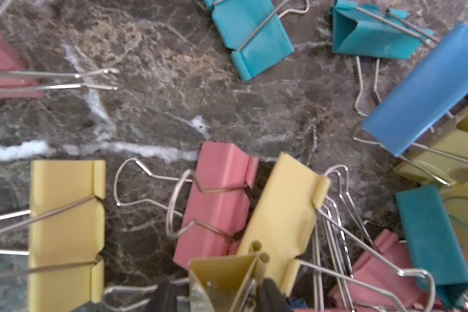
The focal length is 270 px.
Is the yellow clip at column 277, row 234 right of the gripper or left of it? -> right
does the teal clip at column 432, row 240 fall within 7cm of gripper tips -> No
